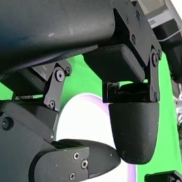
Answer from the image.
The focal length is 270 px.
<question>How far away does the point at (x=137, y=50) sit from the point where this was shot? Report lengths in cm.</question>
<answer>About 12.2cm</answer>
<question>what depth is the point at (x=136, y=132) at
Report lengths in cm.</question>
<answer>About 12.7cm</answer>
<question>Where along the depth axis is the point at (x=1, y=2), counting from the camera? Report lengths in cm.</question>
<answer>About 6.7cm</answer>
